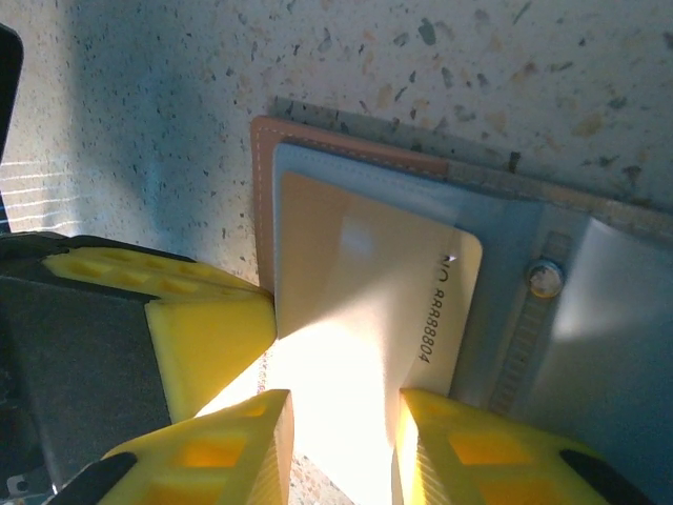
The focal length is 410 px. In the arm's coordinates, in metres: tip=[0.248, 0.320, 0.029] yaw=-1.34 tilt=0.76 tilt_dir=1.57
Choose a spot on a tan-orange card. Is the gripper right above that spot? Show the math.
Tan-orange card: at (368, 306)
Where the gripper would land: (371, 390)
Error right in the image ≈ -0.001 m
Error up in the image ≈ 0.022 m
Image right, in the arm's axes = (cos(yaw), sin(yaw)) = (cos(-1.34), sin(-1.34)) = (0.229, -0.973)
Image up, in the arm's axes = (-sin(yaw), cos(yaw)) = (0.973, 0.229)
Move = error right × image right + error up × image up = -0.001 × (0.229, -0.973) + 0.022 × (0.973, 0.229) = (0.021, 0.006) m
Target = tip + move = (0.248, 0.320) + (0.021, 0.006) = (0.269, 0.326) m
Distance to move = √(0.021² + 0.006²) = 0.022 m
Lined up (within 0.02 m)? 0.022 ≥ 0.02, so no
